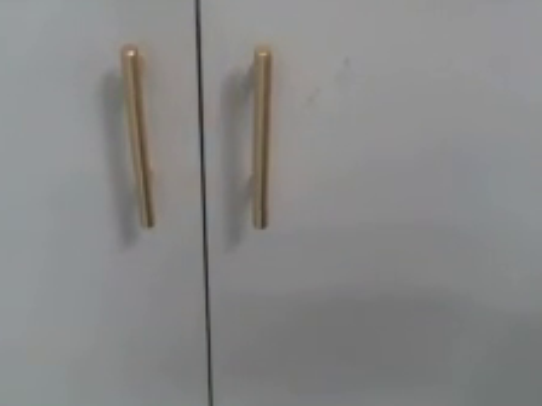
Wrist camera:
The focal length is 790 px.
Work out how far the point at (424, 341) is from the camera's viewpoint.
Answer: About 0.691 meters from the camera.
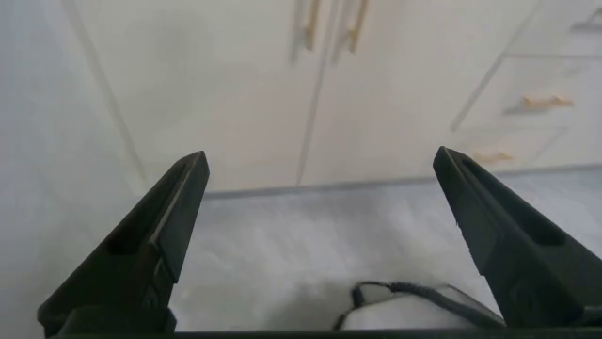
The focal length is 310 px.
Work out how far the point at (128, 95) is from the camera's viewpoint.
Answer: About 0.543 meters from the camera.
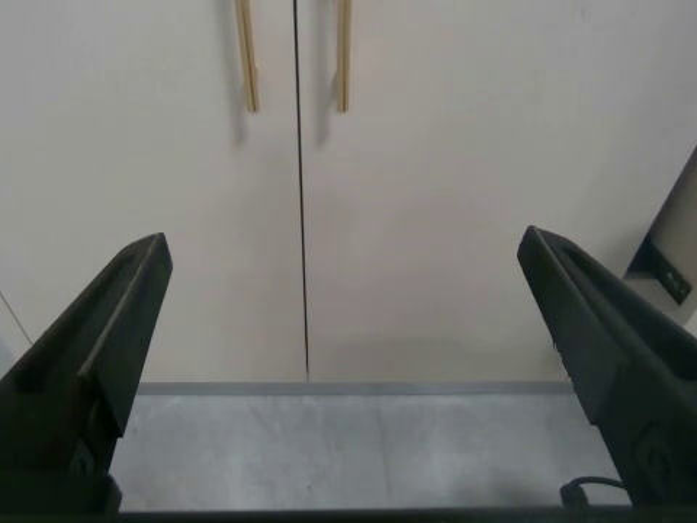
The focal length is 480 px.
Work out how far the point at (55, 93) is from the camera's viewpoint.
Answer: About 0.404 meters from the camera.
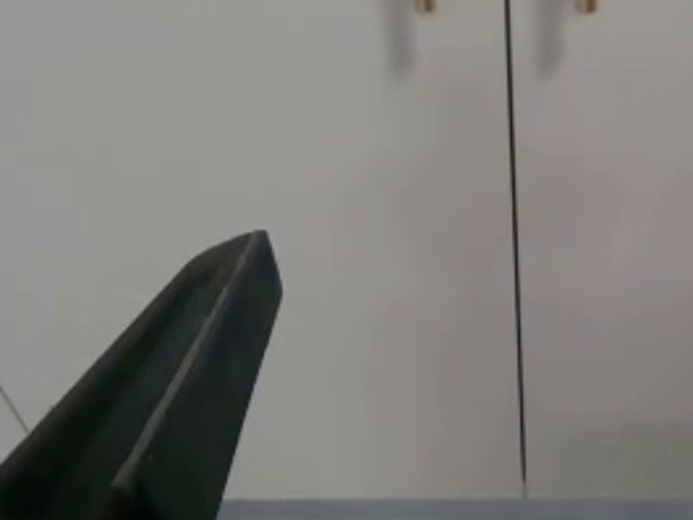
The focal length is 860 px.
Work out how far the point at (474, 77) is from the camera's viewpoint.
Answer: About 0.458 meters from the camera.
